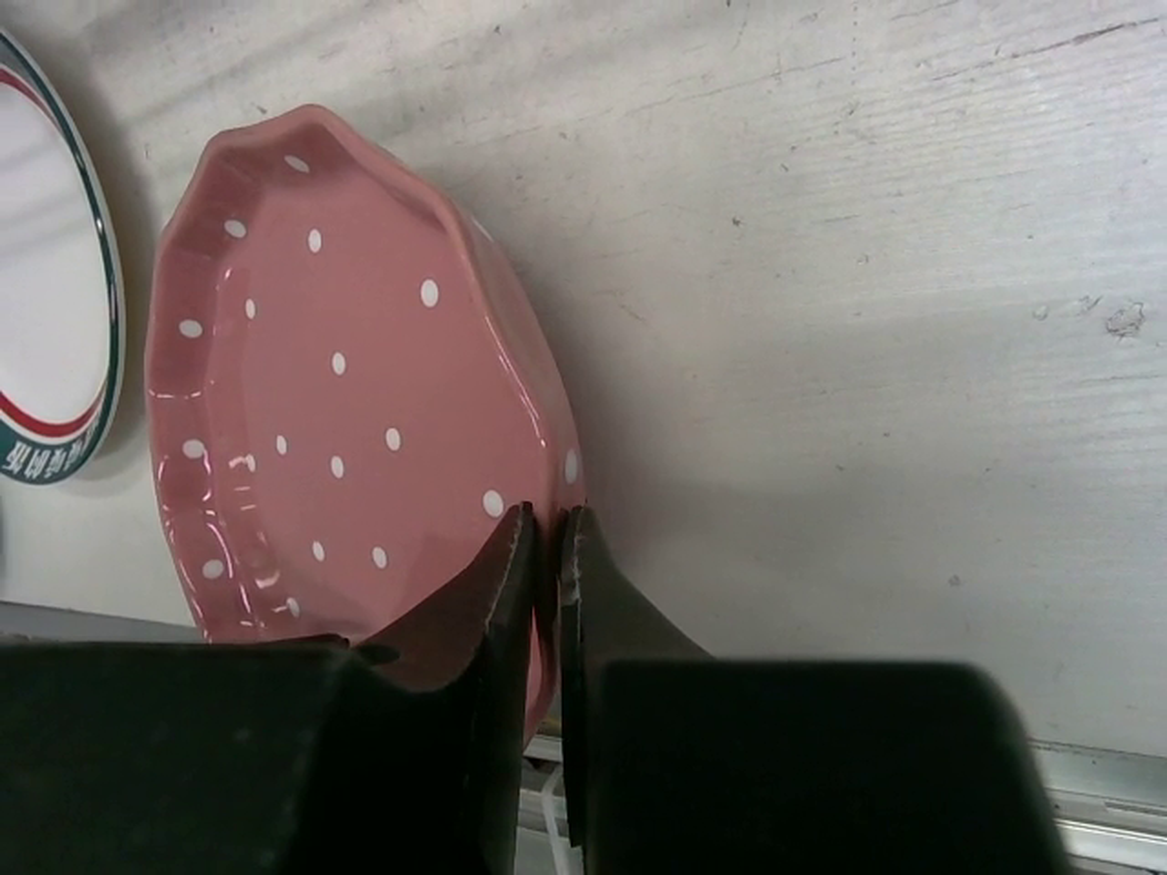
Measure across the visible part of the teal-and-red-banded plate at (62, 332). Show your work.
True span: about 15.7 cm
Opposite edges: (61, 102), (61, 480)
Span in the image = 480 - 102 = 378 px
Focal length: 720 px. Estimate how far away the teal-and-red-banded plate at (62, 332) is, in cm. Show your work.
Distance = focal length * true span / span in the image = 720 * 15.7 / 378 = 29.9 cm
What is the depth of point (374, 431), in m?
0.19
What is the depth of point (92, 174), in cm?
25.6
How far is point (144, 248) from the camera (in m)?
0.29
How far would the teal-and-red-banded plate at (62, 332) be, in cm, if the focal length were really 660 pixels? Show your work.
Distance = focal length * true span / span in the image = 660 * 15.7 / 378 = 27.4 cm
